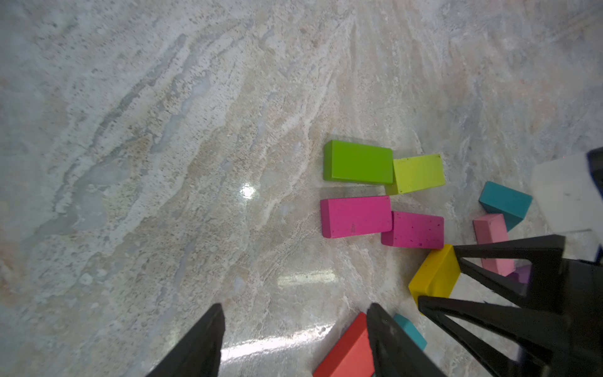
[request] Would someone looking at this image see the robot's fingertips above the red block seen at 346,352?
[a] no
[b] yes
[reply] [b]
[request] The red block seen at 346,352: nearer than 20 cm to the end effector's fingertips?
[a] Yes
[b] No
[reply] [a]
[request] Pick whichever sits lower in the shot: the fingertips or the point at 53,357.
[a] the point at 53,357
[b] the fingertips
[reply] [a]
